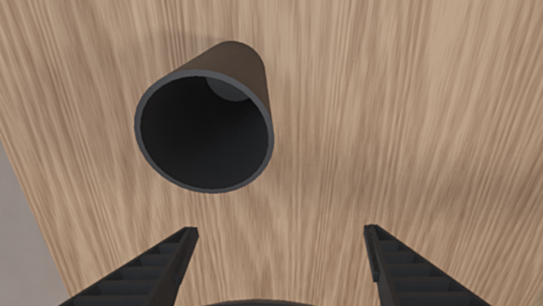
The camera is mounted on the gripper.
Query: What horizontal-and-vertical displacement aligns the gripper with point (x=539, y=32)?
Result: 7.5 inches right, 1.3 inches up
Query: How much more must the gripper move forward for its fingers to be level with point (x=539, y=32)?
Result: 7.4 inches
Query: what's the side-to-side gap from the fingers to the cup
Result: 2.3 inches left
Query: In the end effector's frame, where vertically is point (x=29, y=36) compared with the gripper's line of pointing?
Result: 1.3 inches up
Query: In order to align with point (x=29, y=36), should the arm translate left or right?
Result: left
Query: Move the end effector until it points at point (x=360, y=303) — how far in each direction, sideways and vertical?
Result: 3.0 inches right, 11.0 inches down
